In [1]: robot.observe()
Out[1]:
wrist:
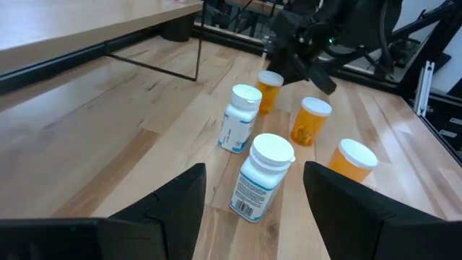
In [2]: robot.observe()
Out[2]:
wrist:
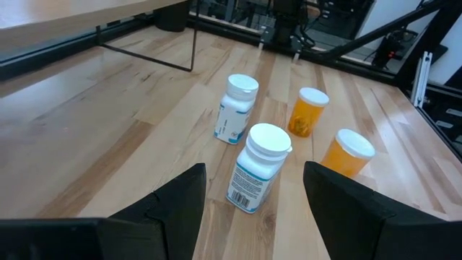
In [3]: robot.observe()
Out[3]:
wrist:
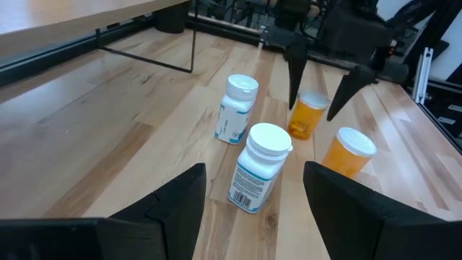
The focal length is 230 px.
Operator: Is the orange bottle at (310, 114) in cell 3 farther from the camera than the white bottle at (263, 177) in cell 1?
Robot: Yes
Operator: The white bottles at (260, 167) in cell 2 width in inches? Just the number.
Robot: 1.6
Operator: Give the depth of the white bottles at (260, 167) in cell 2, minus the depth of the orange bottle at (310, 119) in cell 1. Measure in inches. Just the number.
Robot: -5.5
